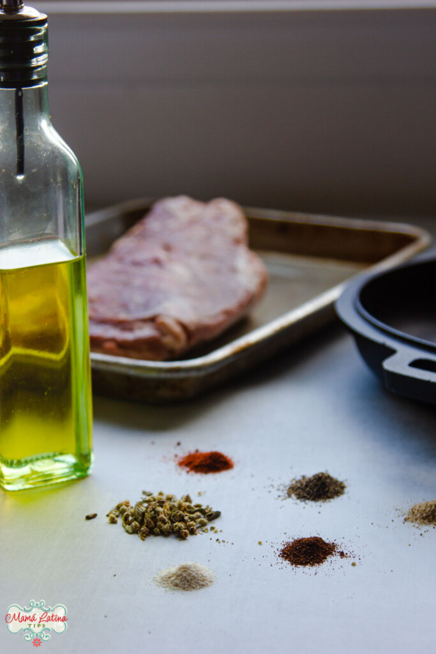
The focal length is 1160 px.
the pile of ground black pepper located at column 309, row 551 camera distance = 63 centimetres
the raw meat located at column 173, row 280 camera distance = 92 centimetres
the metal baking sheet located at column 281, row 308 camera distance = 99 centimetres
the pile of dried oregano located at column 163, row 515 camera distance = 66 centimetres
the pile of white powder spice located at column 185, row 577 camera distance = 61 centimetres
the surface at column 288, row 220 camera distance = 114 centimetres
